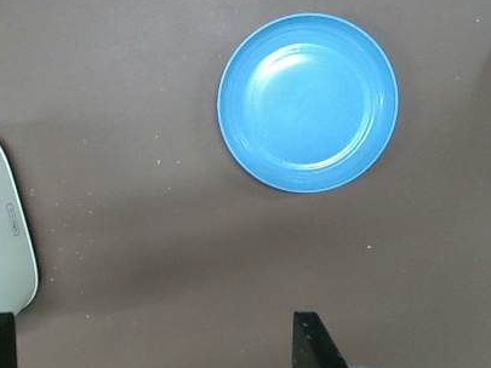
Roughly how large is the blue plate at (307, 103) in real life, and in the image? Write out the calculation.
True size ≈ 19.6 cm
Edges: (218, 102), (397, 102)
Apparent size = 397 - 218 = 179 px
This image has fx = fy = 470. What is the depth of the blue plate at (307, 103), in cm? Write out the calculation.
Depth = focal length × true size / apparent size = 470 × 19.6 / 179 = 51.5 cm
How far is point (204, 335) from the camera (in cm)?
57.7
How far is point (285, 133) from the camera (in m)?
0.536
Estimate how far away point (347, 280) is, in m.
0.561
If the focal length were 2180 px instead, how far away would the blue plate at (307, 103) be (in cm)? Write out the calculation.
Depth = focal length × true size / apparent size = 2180 × 19.6 / 179 = 238.7 cm
